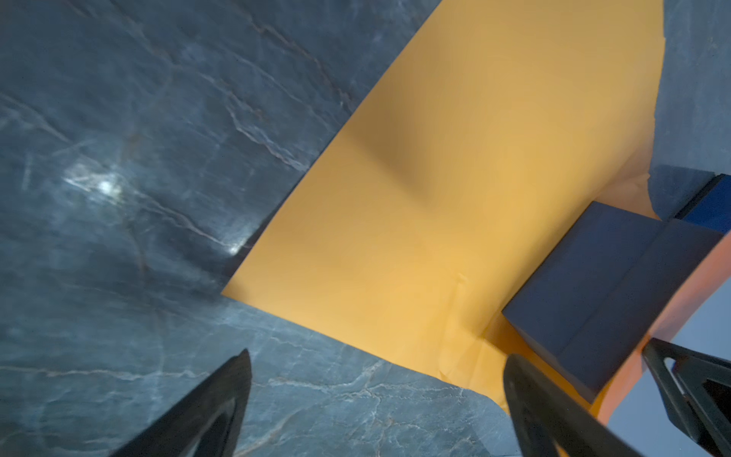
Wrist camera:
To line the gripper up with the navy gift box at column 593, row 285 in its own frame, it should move 6.8 inches right and 1.5 inches down.
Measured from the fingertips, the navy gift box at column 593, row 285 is 7.9 inches away.
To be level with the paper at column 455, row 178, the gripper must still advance 3.1 inches.
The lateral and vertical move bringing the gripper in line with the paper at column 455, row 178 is 2.0 inches right and 1.8 inches up.
